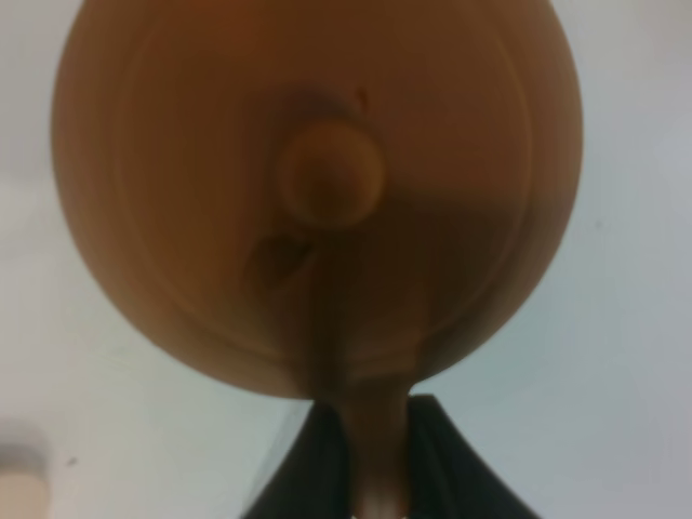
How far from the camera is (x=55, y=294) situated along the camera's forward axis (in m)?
0.231

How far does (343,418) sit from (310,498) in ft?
0.081

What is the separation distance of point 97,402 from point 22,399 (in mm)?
43

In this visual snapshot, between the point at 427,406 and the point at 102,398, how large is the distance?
0.225m

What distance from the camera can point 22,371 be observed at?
0.245m

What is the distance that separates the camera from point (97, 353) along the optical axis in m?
0.271

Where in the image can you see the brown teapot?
(325, 195)

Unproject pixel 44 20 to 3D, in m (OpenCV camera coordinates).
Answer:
(-0.075, -0.059, 0.163)

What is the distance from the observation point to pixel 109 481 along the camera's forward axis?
339 mm

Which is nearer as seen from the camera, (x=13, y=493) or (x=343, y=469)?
(x=343, y=469)

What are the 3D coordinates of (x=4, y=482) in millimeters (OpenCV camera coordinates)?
(-142, 92, 275)

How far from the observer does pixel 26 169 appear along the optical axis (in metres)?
0.188

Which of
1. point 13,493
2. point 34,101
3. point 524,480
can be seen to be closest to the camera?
point 34,101

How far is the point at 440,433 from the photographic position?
0.325ft

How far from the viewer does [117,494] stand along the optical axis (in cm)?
34.9

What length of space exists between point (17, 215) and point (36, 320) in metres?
0.051

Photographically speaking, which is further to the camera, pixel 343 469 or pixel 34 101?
pixel 34 101

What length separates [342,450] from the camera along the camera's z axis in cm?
9.8
